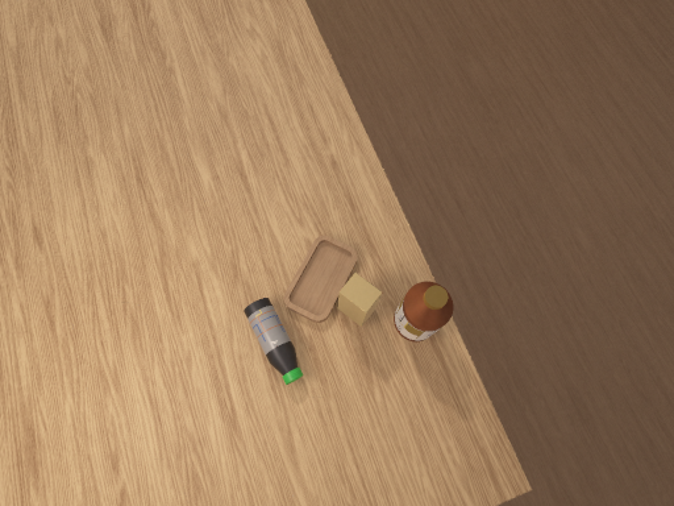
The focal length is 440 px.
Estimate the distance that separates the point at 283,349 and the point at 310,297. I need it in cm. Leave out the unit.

10.4

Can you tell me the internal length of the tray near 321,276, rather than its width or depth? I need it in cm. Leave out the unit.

12.3

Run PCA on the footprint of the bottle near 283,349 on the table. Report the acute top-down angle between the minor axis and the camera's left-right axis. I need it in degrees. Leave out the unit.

32

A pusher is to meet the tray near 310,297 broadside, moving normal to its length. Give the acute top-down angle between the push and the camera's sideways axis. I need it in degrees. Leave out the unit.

25

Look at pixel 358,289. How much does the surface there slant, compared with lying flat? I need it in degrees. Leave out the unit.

0

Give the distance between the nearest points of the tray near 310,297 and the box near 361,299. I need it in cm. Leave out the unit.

0.7

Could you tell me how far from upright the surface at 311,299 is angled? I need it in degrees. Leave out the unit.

90

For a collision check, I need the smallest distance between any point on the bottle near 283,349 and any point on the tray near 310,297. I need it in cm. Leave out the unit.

2.0

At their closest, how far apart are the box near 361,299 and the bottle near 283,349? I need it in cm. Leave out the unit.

9.2

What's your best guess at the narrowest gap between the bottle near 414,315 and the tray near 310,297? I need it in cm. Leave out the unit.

9.5

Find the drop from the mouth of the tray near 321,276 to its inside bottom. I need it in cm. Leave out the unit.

1.0

